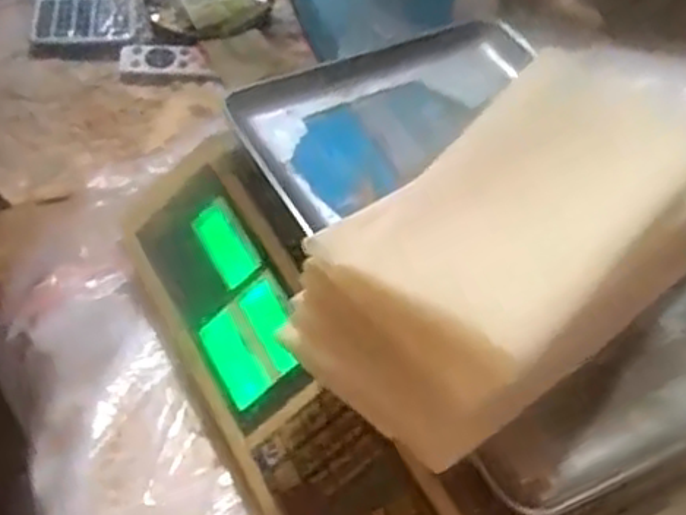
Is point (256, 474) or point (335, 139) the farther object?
point (335, 139)

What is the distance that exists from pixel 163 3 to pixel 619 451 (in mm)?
660

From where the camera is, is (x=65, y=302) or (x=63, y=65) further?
(x=63, y=65)

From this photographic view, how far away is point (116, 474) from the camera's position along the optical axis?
0.543 m

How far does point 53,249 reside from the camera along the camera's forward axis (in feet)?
2.233

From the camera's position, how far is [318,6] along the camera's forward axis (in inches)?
35.09

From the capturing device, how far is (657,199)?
0.514 metres

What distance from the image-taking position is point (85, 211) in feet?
2.299

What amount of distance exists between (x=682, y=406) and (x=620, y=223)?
0.099 metres

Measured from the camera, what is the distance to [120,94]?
33.30 inches

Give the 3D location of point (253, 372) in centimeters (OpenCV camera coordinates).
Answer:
(-5.5, 7.1, 56.1)

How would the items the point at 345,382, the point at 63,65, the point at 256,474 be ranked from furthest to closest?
the point at 63,65
the point at 256,474
the point at 345,382

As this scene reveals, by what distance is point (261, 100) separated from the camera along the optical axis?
61.5cm

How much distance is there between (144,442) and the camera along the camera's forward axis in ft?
1.814

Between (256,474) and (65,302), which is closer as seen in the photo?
(256,474)

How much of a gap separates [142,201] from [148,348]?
4.69 inches

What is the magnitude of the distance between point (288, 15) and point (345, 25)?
87 mm

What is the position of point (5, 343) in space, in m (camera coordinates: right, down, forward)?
(-0.243, 0.062, 0.638)

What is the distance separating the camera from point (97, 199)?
2.301 feet

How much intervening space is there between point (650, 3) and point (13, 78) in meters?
0.688

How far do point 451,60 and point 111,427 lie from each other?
1.132 ft

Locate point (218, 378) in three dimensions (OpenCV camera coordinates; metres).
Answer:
(-0.078, 0.076, 0.570)

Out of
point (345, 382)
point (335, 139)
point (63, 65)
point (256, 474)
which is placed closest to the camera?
point (345, 382)
